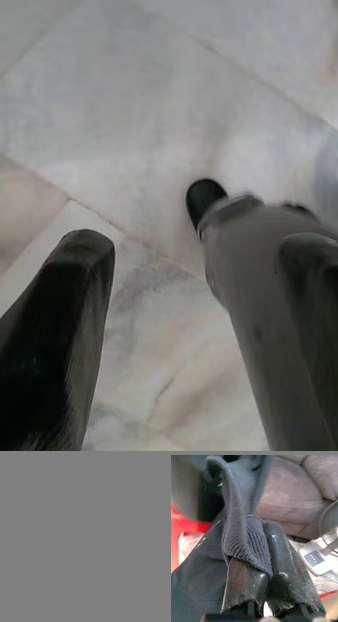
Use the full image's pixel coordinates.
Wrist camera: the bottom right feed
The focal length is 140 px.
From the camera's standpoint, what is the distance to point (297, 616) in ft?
0.209

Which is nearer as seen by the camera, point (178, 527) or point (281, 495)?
point (178, 527)

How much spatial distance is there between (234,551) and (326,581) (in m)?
1.108

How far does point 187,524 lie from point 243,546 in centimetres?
45.6

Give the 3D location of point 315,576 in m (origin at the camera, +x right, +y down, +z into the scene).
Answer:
(0.417, 0.263, 0.999)

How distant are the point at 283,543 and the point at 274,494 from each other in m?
0.756

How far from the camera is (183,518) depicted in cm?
43.7

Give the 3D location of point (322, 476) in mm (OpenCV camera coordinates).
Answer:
(417, -384, 891)

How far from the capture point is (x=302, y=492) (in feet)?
2.761

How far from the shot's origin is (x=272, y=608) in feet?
0.208

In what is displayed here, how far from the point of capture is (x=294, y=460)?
1062 mm

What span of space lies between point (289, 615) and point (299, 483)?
3.059 ft

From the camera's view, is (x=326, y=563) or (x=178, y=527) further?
(x=326, y=563)

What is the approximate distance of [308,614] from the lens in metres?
0.066

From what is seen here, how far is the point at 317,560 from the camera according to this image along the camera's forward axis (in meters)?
1.028

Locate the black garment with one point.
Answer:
(246, 542)

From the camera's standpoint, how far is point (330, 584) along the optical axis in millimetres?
993

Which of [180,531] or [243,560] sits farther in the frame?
[180,531]
